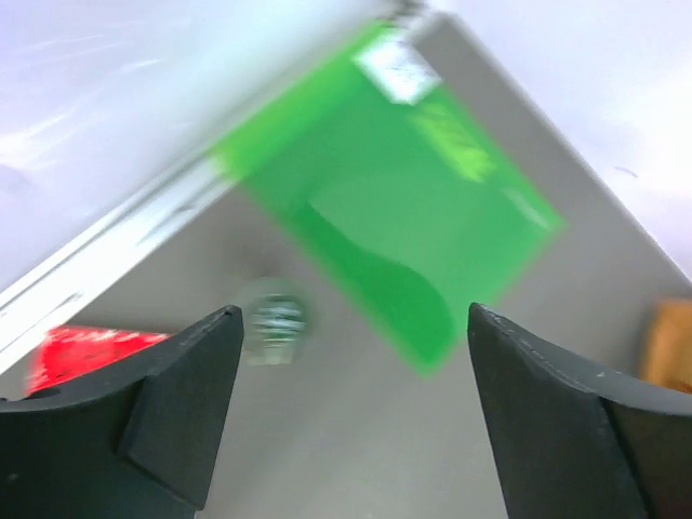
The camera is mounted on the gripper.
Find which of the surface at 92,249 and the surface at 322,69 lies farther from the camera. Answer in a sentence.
It would be the surface at 322,69.
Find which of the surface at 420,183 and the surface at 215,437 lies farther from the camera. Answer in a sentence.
It would be the surface at 420,183.
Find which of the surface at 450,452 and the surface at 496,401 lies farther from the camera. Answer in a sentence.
It would be the surface at 450,452.
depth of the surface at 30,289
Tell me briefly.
About 376 millimeters from the camera.
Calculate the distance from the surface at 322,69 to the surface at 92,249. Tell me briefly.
~298 millimeters
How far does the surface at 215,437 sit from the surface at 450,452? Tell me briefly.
Around 362 millimeters, point to point.
